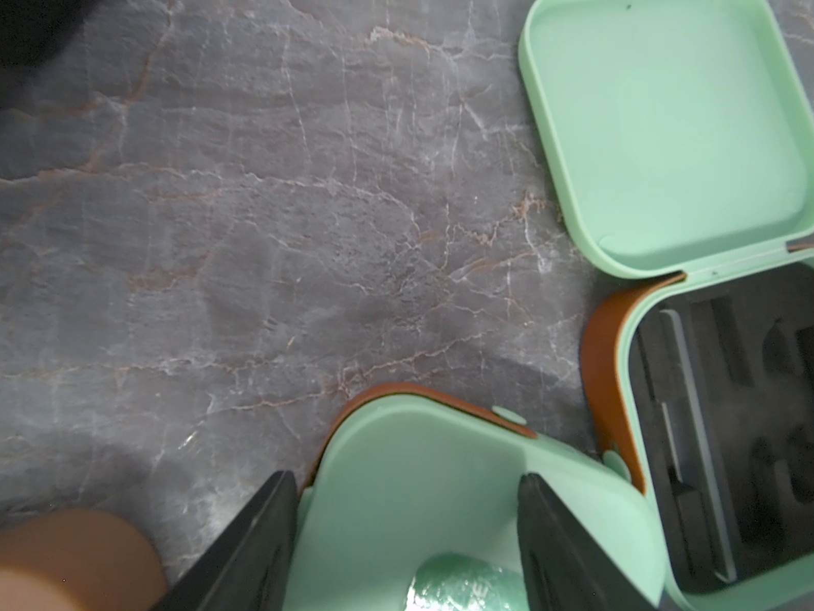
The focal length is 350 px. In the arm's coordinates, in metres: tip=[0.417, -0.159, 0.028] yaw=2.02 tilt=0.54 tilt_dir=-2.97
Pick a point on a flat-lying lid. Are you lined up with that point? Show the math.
Flat-lying lid: pixel (687, 155)
Spot straight below the gripper: (404, 495)
Error right in the image ≈ 0.108 m
Error up in the image ≈ 0.101 m
Image right, in the arm's axes = (cos(yaw), sin(yaw)) = (cos(2.02), sin(2.02)) = (-0.434, 0.901)
Image up, in the arm's axes = (-sin(yaw), cos(yaw)) = (-0.901, -0.434)
Move = error right × image right + error up × image up = 0.108 × (-0.434, 0.901) + 0.101 × (-0.901, -0.434) = (-0.138, 0.053) m
Goal = tip + move = (0.417, -0.159) + (-0.138, 0.053) = (0.279, -0.106) m
Distance to move = √((-0.138)² + 0.053²) = 0.148 m
Lined up (within 0.02 m)? 0.148 ≥ 0.02, so no
